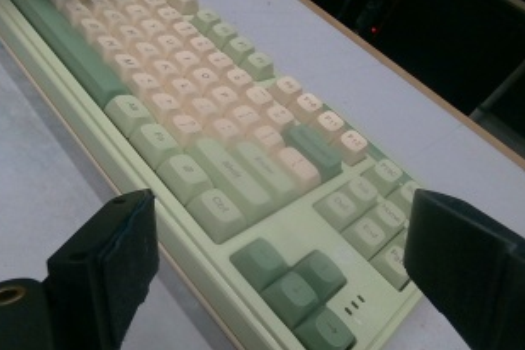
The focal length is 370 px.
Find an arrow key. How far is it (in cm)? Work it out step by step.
Position in the image: (301, 293)
Edge pixels: (277, 280), (305, 314)
Size in pixels = √((305 − 277)² + (314 − 280)²) = 44 px
Physical size ≈ 1.6 cm
Depth = focal length × physical size ÷ size in pixels = 370 × 1.6 ÷ 44 = 13.5 cm
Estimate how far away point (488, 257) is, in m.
0.073
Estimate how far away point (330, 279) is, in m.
0.153
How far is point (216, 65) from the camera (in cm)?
23.0
